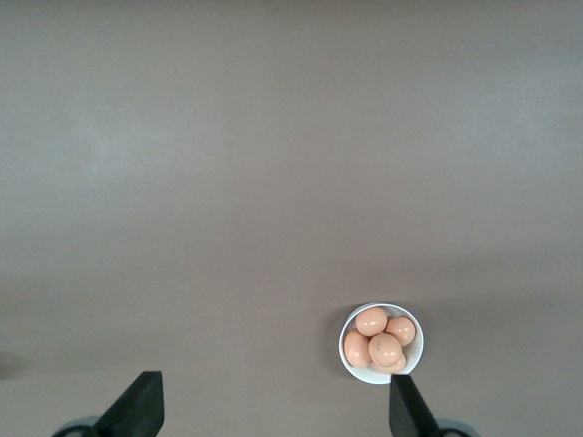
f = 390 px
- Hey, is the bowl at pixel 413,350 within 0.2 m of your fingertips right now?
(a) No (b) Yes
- a
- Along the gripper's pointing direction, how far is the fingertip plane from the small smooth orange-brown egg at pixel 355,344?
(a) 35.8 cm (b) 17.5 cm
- a
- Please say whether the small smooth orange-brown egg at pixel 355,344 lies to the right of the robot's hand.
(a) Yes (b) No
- a
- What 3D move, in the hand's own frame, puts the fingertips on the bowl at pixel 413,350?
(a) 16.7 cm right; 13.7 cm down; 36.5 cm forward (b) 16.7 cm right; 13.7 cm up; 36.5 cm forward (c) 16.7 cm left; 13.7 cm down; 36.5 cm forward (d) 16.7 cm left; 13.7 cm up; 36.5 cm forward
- a
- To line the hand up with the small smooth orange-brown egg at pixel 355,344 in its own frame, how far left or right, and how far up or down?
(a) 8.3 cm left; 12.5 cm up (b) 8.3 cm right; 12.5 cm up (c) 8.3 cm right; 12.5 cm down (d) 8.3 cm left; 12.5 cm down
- c
